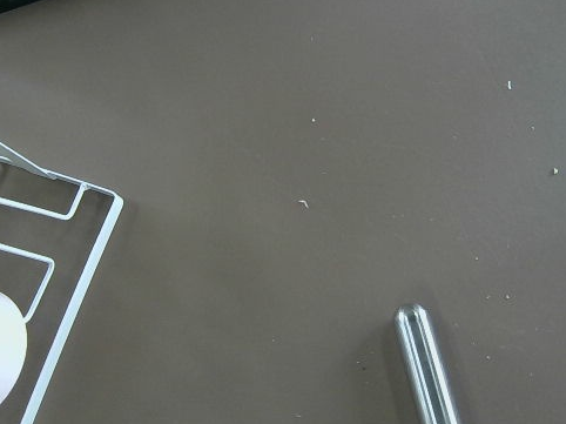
Q1. How far from the camera would you say pixel x=558, y=298 is? I need it in inches. No need to be exact.
A1. 14

Q2. what is distance of pixel x=226, y=214 to the camera
I need it in inches. No need to be exact.
A2. 15

Q3. If I'm looking through this camera, how far away is pixel x=160, y=237? I need it in inches. No need to be exact.
A3. 15

